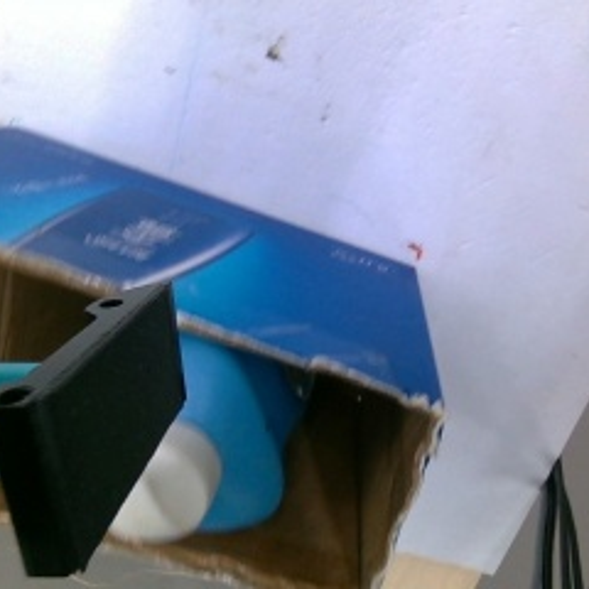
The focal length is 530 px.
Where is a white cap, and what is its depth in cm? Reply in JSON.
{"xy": [163, 509], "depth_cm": 14.9}
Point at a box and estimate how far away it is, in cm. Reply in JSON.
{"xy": [8, 227], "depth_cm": 17.3}
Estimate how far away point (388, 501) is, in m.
0.208
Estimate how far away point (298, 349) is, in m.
0.168
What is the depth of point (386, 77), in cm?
29.3
